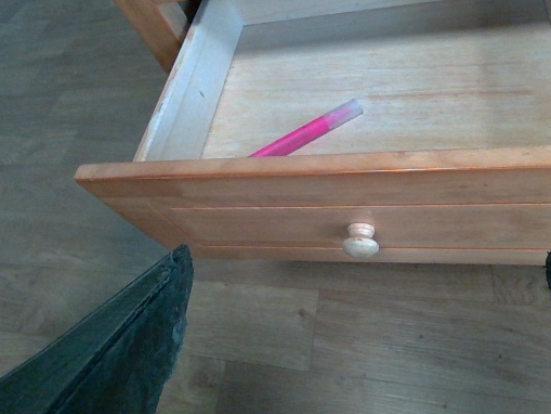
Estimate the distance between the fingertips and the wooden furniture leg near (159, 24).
37.7 cm
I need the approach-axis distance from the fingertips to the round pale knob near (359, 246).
14.1 cm
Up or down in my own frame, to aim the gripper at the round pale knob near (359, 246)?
down
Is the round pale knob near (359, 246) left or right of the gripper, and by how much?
1.4 cm to the right
